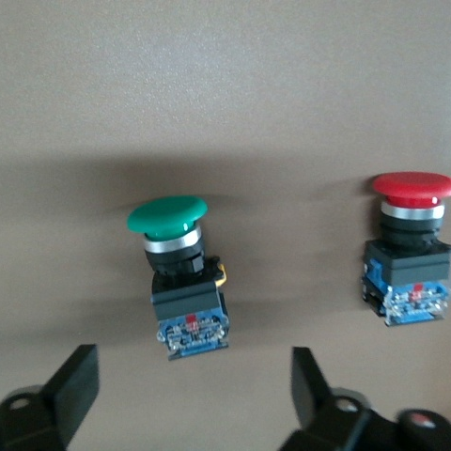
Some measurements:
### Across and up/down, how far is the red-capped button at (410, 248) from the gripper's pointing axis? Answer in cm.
Right by 10.8 centimeters; up by 4.6 centimeters.

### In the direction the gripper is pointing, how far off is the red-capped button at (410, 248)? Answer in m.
0.028 meters.

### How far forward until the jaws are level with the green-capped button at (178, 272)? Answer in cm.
2.0 centimeters.

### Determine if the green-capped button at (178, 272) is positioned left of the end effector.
Yes.

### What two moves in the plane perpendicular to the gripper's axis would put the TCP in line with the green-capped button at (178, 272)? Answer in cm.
Left by 1.1 centimeters; up by 3.5 centimeters.

